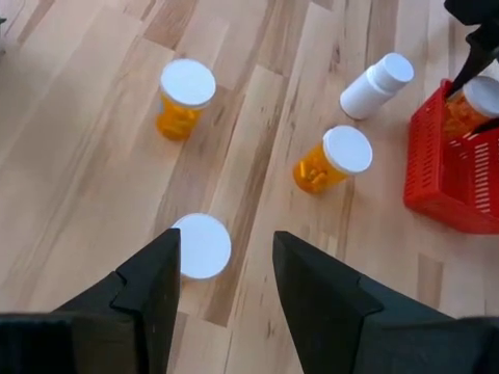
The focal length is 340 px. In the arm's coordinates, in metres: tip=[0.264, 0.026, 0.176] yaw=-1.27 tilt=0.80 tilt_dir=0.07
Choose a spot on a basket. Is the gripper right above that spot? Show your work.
Basket: at (467, 185)
Going straight down, the gripper lands at: (161, 304)
Offset right in the picture ~ 0.356 m
Offset up in the picture ~ 0.142 m
Picture right, in the arm's axes = (cos(yaw), sin(yaw)) = (cos(-1.27), sin(-1.27)) = (0.296, -0.955)
Picture up, in the arm's axes = (-sin(yaw), cos(yaw)) = (0.955, 0.296)
Move = offset right * picture right + offset up * picture up = 0.356 * (0.296, -0.955) + 0.142 * (0.955, 0.296) = (0.241, -0.298) m
Target = tip + move = (0.264, 0.026) + (0.241, -0.298) = (0.505, -0.272) m
Length of the move = sqrt(0.241**2 + (-0.298)**2) = 0.383 m
Lined up (within 0.02 m)? 0.383 >= 0.02, so no
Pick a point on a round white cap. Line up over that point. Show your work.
Round white cap: at (188, 78)
Going straight down, the gripper lands at: (161, 304)
Offset right in the picture ~ 0.004 m
Offset up in the picture ~ 0.167 m
Picture right, in the arm's axes = (cos(yaw), sin(yaw)) = (cos(-1.27), sin(-1.27)) = (0.296, -0.955)
Picture up, in the arm's axes = (-sin(yaw), cos(yaw)) = (0.955, 0.296)
Move = offset right * picture right + offset up * picture up = 0.004 * (0.296, -0.955) + 0.167 * (0.955, 0.296) = (0.161, 0.046) m
Target = tip + move = (0.264, 0.026) + (0.161, 0.046) = (0.425, 0.072) m
Length of the move = sqrt(0.161**2 + 0.046**2) = 0.167 m
Lined up already (within 0.02 m)? 0.167 >= 0.02, so no
